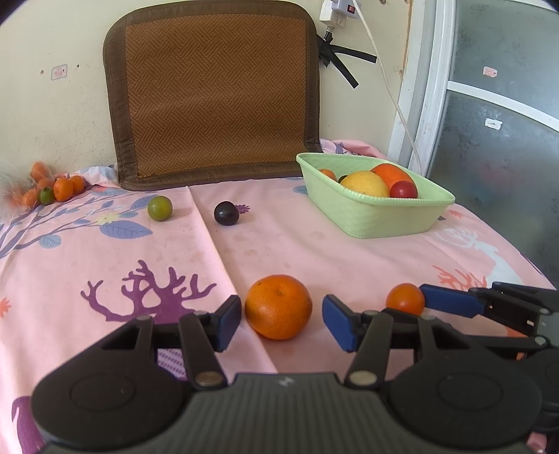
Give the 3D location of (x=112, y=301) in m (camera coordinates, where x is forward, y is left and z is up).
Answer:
(0.153, 0.124, -0.044)

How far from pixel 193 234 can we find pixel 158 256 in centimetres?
4.4

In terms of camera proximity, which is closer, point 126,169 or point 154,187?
point 154,187

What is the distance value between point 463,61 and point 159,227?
656 millimetres

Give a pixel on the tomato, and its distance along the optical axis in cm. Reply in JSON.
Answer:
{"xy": [405, 299], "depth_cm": 16.2}

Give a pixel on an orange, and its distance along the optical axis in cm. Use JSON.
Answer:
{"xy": [278, 312], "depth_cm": 13.8}

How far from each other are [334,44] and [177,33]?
1.014 ft

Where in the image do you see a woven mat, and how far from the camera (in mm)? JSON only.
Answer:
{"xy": [212, 91], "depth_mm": 370}

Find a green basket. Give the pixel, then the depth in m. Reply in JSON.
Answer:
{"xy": [370, 216], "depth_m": 0.237}

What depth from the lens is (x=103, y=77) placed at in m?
0.281

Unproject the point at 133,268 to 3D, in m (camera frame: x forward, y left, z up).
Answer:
(0.186, 0.124, -0.023)

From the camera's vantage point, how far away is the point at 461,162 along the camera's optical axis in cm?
46.1

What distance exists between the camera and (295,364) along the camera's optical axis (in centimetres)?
13.7

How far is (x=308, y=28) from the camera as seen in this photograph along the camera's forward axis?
1.188 feet

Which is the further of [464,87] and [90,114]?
[464,87]

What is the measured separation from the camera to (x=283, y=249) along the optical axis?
0.231m

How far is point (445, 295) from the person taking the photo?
16.0 cm

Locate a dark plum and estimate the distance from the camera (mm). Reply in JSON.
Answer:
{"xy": [226, 212], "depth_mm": 250}

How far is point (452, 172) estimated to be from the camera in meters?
0.491

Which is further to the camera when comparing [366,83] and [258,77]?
[366,83]

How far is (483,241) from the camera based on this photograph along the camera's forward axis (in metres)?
0.297

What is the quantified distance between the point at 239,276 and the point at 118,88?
1.224ft
